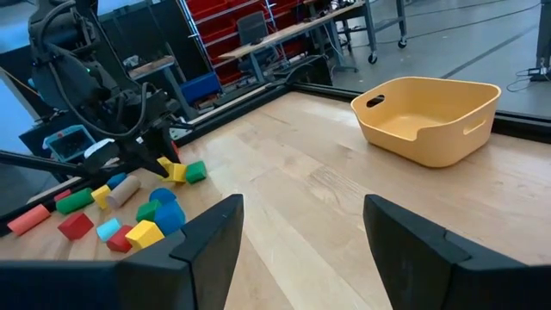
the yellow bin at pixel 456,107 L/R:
right
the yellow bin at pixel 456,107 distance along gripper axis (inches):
9.6
